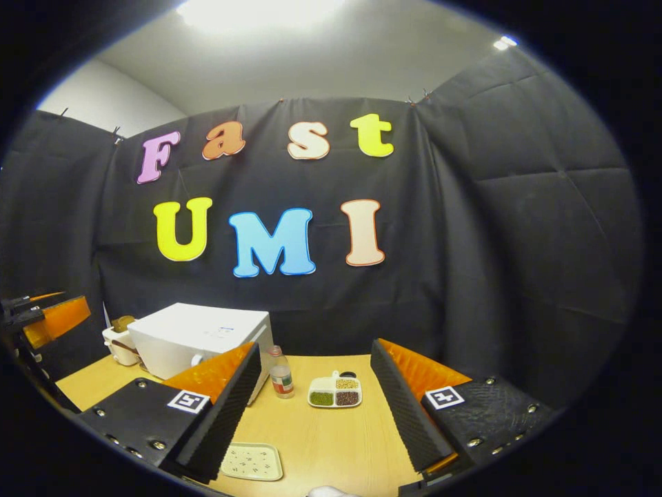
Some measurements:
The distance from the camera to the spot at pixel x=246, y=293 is 868 mm.
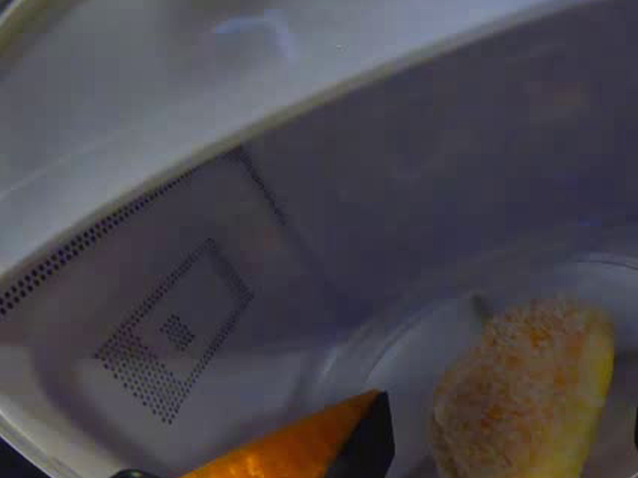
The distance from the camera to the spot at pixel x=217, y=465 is 110 mm.
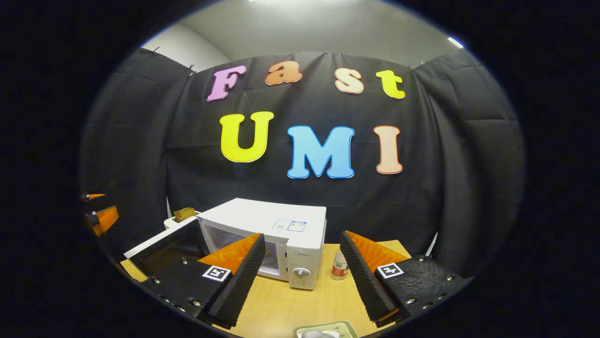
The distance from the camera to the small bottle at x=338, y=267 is 371 mm.
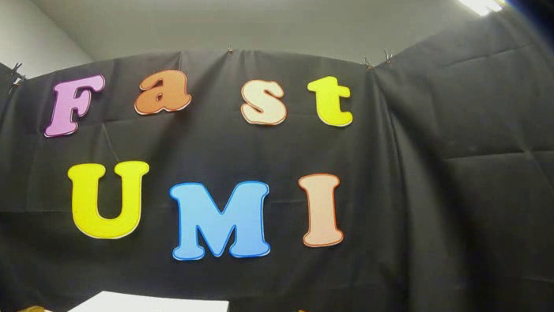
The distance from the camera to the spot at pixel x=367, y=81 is 1198 mm.
